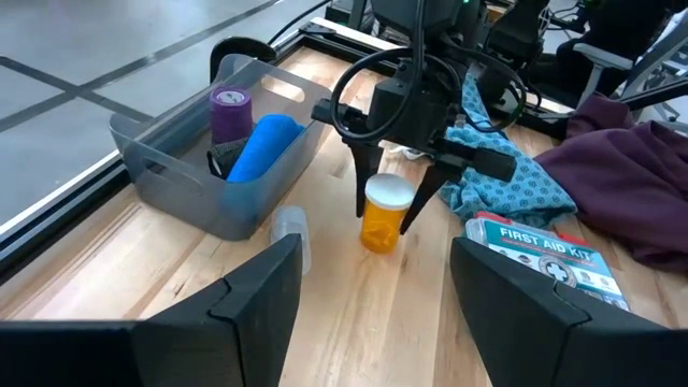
### Ignore everything else; how wide is the orange bottle located at (383, 215), in cm?
3.8

### Tell me: the grey bin located at (183, 176) or the blue roll located at (263, 145), which is nearer the camera?
grey bin

### What's the spatial distance between the blue roll located at (263, 145) and the orange bottle located at (383, 215), in cm?
12.7

### The orange bottle located at (383, 215) — real length, in cm?
7.8

### Depth reading at the orange bottle located at (383, 215), in cm?
31.6

### What's the depth to the purple roll located at (229, 111), in cm?
37.8

